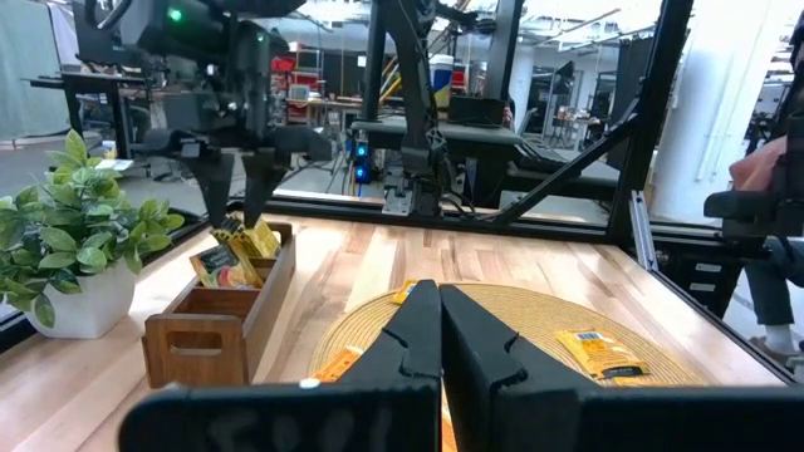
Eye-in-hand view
Operator: gripper stays still: does the wooden box at 205,339 need to go right to line up with it? Yes or no?
Robot: yes
Operator: Is the hand placed to the right of the yellow packet at 607,359? Yes or no?
Robot: no
Operator: Moving 0.12 metres along the pointing direction, do the gripper's fingertips overshoot the yellow packet at 607,359? Yes or no?
Robot: no
